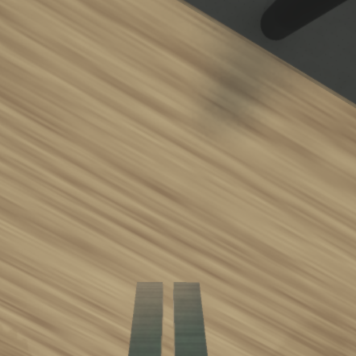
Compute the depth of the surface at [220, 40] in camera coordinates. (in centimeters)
16.1 cm

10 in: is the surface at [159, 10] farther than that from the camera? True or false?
False

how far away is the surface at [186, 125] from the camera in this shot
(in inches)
6.7 in

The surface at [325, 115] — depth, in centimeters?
16.9 cm

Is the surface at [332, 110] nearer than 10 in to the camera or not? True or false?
True

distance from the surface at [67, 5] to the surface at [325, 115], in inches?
5.3 in

